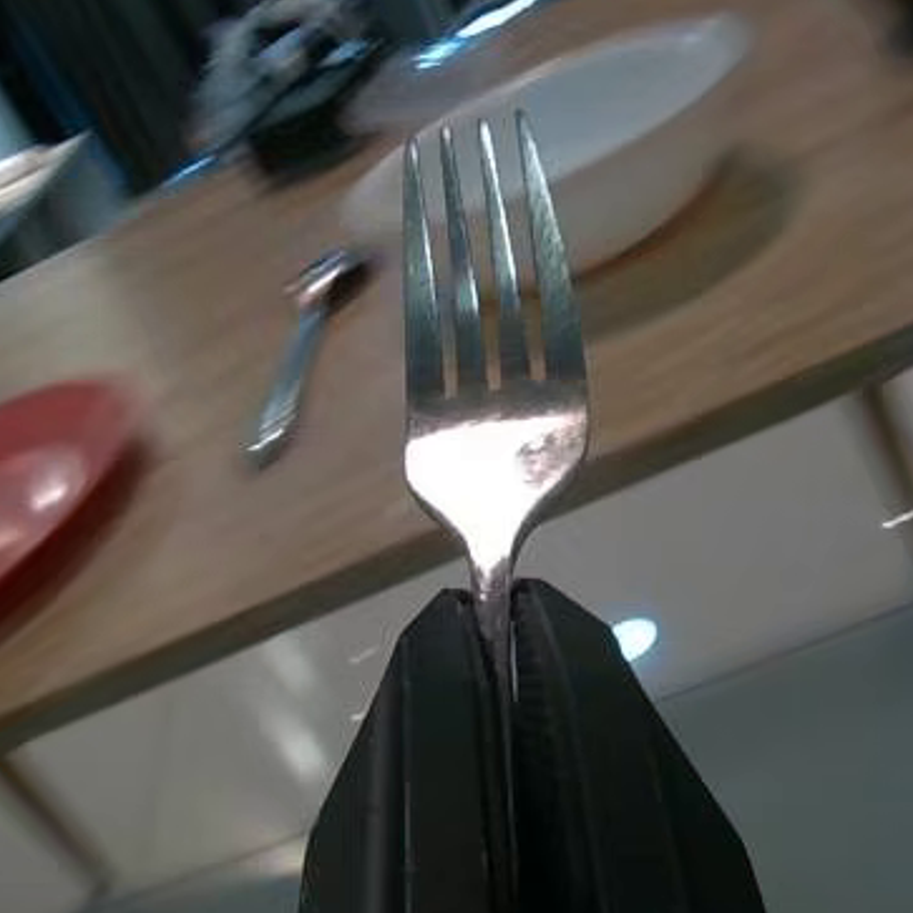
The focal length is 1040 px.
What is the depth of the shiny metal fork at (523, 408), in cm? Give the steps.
Real span ≈ 2.2 cm
Opposite edges: (408, 408), (587, 408)
Span in the image = 587 − 408 = 179 px
Distance = focal length × real span / span in the image = 1040 × 2.2 / 179 = 12.8 cm
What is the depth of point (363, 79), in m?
0.809
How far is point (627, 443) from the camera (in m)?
0.298
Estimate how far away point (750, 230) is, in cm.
35.6
